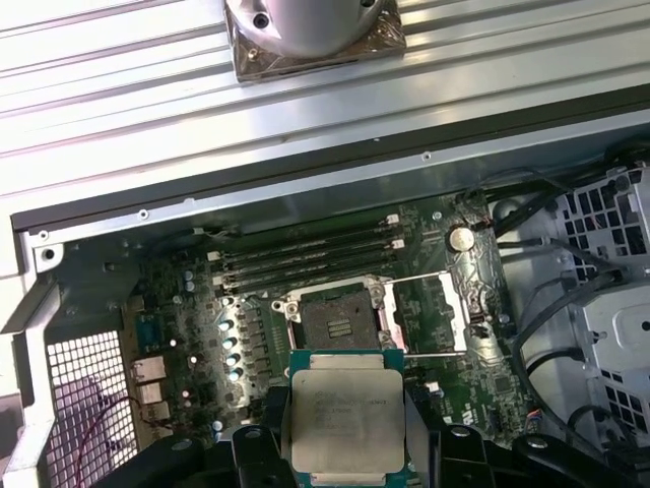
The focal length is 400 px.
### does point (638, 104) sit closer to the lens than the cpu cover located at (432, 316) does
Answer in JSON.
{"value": true}

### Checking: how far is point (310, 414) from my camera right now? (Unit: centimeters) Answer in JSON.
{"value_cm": 15.3}

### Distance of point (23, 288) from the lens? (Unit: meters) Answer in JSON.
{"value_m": 0.194}

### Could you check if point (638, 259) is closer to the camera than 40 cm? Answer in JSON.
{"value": true}

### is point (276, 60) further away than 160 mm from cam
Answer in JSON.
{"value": true}

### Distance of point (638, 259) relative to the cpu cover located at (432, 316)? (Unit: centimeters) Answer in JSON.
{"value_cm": 14.6}

